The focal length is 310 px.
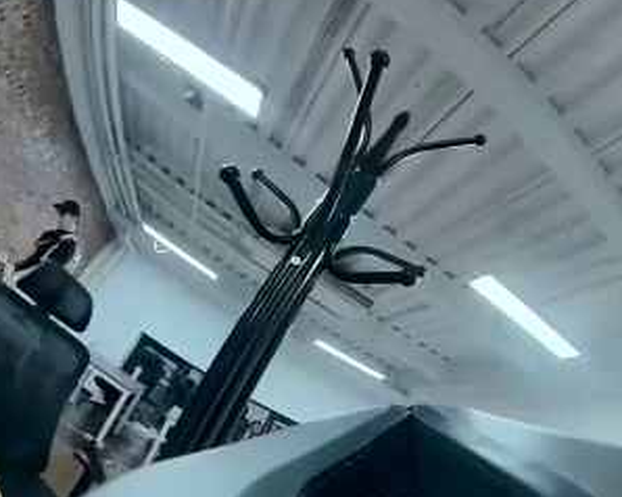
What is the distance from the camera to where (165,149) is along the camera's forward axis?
370.0 cm

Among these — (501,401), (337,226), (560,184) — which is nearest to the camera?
(337,226)

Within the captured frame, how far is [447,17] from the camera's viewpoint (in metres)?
1.145

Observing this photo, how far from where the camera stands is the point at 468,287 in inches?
111.67

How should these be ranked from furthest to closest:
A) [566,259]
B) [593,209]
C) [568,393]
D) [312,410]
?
1. [312,410]
2. [568,393]
3. [566,259]
4. [593,209]

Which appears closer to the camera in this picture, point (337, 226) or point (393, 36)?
point (337, 226)

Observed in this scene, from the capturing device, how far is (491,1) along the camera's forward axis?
1.121 meters

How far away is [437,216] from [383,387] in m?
3.856

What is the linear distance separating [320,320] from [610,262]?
13.186 feet

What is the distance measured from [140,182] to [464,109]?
3959mm

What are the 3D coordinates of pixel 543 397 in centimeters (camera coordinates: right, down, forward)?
(237.6, 165.2, 253.7)

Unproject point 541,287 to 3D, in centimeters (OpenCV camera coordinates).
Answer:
(202.4, 35.8, 228.3)

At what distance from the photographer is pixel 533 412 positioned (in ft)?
8.383

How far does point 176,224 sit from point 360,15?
13.162 feet

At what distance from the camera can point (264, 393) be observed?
501.7cm

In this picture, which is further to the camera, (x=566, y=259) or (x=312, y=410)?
(x=312, y=410)

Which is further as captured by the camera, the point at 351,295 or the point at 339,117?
the point at 351,295

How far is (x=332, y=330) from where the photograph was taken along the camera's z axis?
4.936 meters

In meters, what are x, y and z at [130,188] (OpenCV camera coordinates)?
(-2.330, -0.737, 3.981)

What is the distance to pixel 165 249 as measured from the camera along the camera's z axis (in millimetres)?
4593

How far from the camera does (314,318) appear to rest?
5.036 meters

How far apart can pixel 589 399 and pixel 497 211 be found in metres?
2.142

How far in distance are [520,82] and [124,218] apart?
5.265 metres
